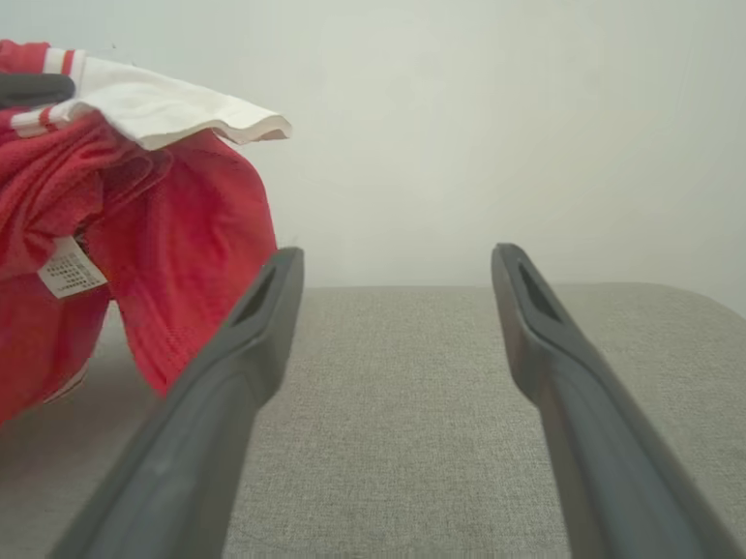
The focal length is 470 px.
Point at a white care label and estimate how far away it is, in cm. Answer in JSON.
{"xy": [72, 275], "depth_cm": 22.6}
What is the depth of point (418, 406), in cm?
32.0
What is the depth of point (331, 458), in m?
0.28
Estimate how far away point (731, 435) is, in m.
0.30
